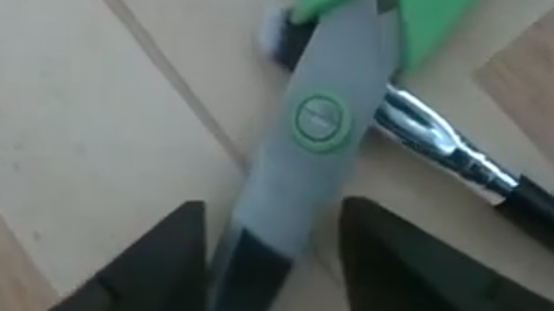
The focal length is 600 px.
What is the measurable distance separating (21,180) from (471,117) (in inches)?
3.29

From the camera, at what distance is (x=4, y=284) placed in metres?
0.112

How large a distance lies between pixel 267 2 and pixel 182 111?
0.025m

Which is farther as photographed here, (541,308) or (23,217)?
(23,217)

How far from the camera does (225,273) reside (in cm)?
9.9

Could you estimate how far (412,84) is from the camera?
0.352ft

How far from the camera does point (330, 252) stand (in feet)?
0.340

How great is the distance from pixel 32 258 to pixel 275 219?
4.9 centimetres

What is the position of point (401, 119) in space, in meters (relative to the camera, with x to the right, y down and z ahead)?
(0.020, -0.006, 0.101)

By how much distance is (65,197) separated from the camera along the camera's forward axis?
11.1 centimetres

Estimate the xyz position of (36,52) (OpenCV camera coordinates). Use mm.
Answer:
(-47, -20, 113)

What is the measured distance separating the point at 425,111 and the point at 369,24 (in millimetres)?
17

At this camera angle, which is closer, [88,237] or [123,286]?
[123,286]

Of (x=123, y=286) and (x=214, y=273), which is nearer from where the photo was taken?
(x=123, y=286)

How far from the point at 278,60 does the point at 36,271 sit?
60 mm

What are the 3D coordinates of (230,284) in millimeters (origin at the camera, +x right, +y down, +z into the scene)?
(-8, 21, 99)

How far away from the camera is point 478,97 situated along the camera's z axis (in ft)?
0.348

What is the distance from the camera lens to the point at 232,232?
9.9 cm

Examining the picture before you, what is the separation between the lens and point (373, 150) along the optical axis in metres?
0.107

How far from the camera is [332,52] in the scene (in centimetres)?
9.8
